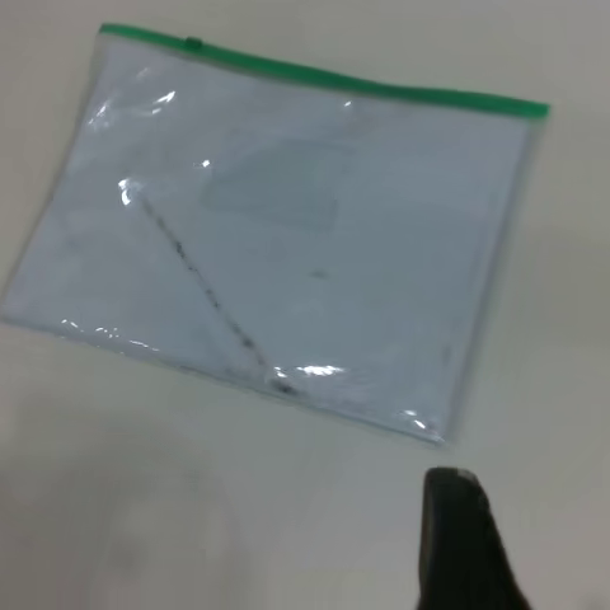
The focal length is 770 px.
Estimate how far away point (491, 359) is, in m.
0.441
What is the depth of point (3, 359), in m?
0.505
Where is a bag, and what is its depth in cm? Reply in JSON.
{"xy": [281, 229], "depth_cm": 49.7}
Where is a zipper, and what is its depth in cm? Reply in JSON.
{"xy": [320, 79], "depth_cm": 53.4}
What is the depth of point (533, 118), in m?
0.492
